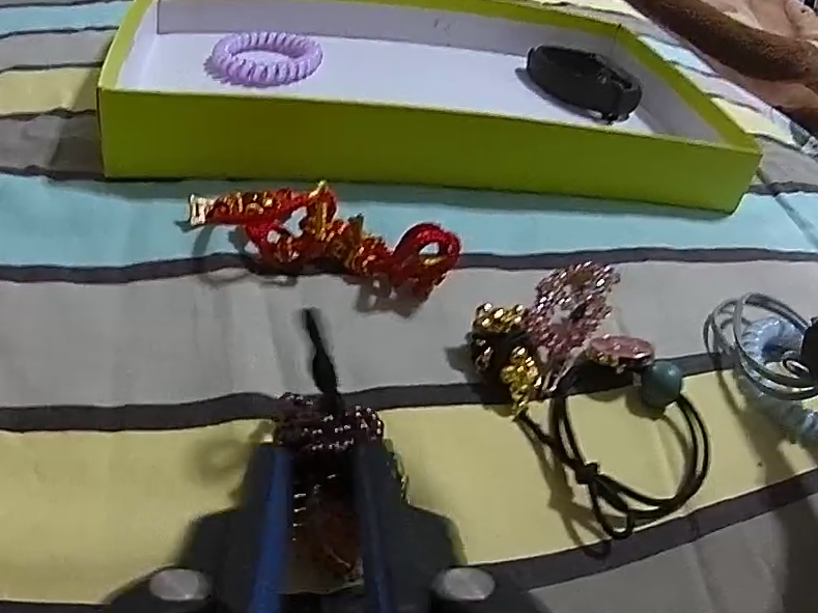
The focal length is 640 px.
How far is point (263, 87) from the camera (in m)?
0.272
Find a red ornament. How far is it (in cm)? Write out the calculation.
Pixel: (328, 242)
Opposite edges: (190, 206), (458, 258)
Apparent size = √((458 − 190)² + (258 − 206)²) = 273 px
Real size ≈ 8.6 cm
Distance from the camera = focal length × real size ÷ apparent size = 640 × 8.6 ÷ 273 = 20.2 cm
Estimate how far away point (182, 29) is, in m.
0.319
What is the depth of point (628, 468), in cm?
14.9
